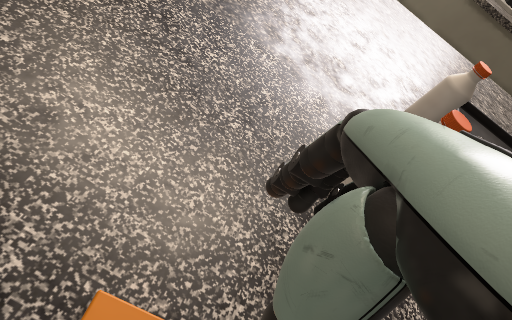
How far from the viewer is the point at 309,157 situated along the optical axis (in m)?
0.165

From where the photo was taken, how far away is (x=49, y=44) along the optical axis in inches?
18.63

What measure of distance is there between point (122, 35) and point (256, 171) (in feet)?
0.933

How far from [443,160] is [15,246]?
0.371 m

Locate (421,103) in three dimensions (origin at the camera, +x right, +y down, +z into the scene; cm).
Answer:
(36.7, -12.5, 81.9)

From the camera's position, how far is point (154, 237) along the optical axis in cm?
40.6

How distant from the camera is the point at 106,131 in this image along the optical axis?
447 millimetres

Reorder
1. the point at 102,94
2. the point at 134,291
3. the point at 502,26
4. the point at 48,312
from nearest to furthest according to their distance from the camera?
1. the point at 48,312
2. the point at 134,291
3. the point at 102,94
4. the point at 502,26

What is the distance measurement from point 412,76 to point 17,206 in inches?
40.46

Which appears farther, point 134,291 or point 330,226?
point 134,291

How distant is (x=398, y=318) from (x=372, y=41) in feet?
2.568

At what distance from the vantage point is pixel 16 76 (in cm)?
42.5

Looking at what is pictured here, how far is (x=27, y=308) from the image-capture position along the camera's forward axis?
1.032ft

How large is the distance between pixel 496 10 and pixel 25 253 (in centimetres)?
316.7

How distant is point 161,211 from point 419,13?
2.941m

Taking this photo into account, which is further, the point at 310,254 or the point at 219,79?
the point at 219,79

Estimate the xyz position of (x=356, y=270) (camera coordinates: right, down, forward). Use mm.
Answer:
(23, 25, 85)

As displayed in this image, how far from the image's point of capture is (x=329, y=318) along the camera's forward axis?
3.59 inches

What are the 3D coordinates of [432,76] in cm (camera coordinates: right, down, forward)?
(55.3, -26.2, 115.6)

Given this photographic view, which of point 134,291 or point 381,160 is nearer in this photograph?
point 381,160

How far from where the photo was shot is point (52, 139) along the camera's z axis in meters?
0.407

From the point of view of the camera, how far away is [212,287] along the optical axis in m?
0.410

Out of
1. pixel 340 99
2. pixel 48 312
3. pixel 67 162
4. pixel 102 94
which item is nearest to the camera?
pixel 48 312
